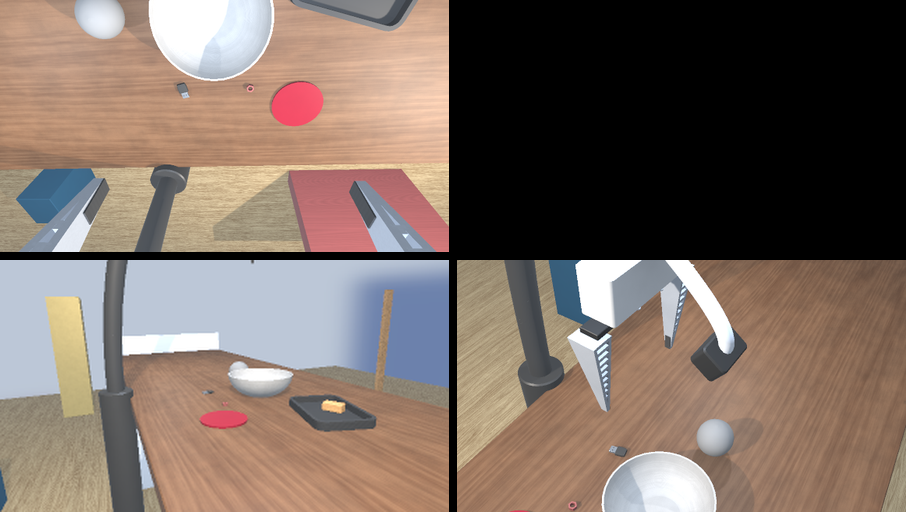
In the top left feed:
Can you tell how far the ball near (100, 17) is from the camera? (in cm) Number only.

32.3

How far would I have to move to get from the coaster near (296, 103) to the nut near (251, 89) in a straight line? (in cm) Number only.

9.5

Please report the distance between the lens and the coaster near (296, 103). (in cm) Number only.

45.6

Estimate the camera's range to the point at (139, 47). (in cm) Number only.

40.8

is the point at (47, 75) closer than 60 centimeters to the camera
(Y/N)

Y

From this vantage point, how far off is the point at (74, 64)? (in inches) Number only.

16.9

